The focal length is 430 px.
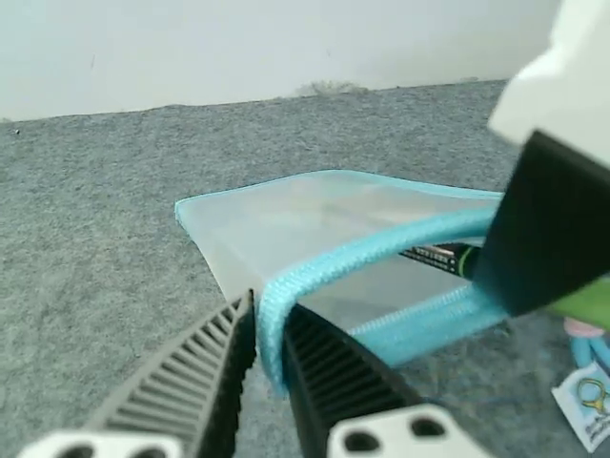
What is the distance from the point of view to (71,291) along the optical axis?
0.27 meters

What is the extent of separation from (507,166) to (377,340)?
0.875 ft

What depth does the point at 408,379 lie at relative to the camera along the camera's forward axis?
212 millimetres

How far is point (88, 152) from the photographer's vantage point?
0.39m

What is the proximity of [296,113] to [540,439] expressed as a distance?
1.067 feet

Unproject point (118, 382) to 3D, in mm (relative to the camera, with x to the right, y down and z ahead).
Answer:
(-95, 78, 221)

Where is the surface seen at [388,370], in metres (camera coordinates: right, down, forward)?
(0.018, 0.030, 0.092)

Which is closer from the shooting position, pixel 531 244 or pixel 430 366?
pixel 531 244

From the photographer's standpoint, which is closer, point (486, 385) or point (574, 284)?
point (574, 284)

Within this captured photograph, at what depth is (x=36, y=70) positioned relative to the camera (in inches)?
16.18

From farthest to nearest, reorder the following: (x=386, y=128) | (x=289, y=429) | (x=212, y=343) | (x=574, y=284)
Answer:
(x=386, y=128)
(x=289, y=429)
(x=212, y=343)
(x=574, y=284)

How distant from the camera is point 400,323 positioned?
0.12 metres

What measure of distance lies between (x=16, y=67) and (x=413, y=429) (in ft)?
1.58

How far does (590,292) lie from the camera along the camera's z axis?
3.92 inches

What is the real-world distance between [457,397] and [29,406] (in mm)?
210

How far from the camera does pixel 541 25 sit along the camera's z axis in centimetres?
41.0

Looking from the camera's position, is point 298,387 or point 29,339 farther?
point 29,339

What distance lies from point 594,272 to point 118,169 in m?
0.36

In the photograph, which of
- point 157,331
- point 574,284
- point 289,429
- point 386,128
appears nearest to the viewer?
point 574,284

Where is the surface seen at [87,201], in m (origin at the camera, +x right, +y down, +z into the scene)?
(-0.168, -0.022, 0.335)

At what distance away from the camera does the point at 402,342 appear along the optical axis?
117mm

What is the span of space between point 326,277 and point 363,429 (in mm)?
47

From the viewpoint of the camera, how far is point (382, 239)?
0.12 metres
